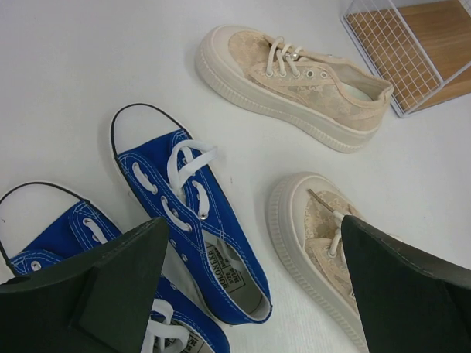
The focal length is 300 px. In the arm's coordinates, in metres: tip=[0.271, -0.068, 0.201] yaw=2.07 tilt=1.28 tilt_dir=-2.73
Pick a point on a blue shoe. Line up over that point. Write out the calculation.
Blue shoe: pixel (63, 225)
Going straight down, the gripper lands at: (210, 267)
Offset right in the image ~ -0.134 m
Offset up in the image ~ 0.028 m
Image right, in the arm's axes = (cos(yaw), sin(yaw)) = (cos(2.07), sin(2.07)) = (-0.479, 0.878)
Image up, in the arm's axes = (-sin(yaw), cos(yaw)) = (-0.878, -0.479)
Move = offset right * image right + offset up * image up = -0.134 * (-0.479, 0.878) + 0.028 * (-0.878, -0.479) = (0.040, -0.131) m
Goal = tip + move = (0.271, -0.068) + (0.040, -0.131) = (0.311, -0.199) m
Length of the move = sqrt(0.040**2 + (-0.131)**2) = 0.137 m
Lined up before the move (within 0.02 m)? 0.137 >= 0.02, so no
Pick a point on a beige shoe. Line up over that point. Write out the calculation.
Beige shoe: pixel (305, 227)
Going straight down, the gripper lands at: (210, 267)
Offset right in the image ~ 0.089 m
Offset up in the image ~ 0.037 m
Image right, in the arm's axes = (cos(yaw), sin(yaw)) = (cos(2.07), sin(2.07)) = (-0.479, 0.878)
Image up, in the arm's axes = (-sin(yaw), cos(yaw)) = (-0.878, -0.479)
Move = offset right * image right + offset up * image up = 0.089 * (-0.479, 0.878) + 0.037 * (-0.878, -0.479) = (-0.075, 0.060) m
Goal = tip + move = (0.271, -0.068) + (-0.075, 0.060) = (0.196, -0.008) m
Length of the move = sqrt((-0.075)**2 + 0.060**2) = 0.096 m
Lined up before the move (within 0.02 m)? 0.096 >= 0.02, so no
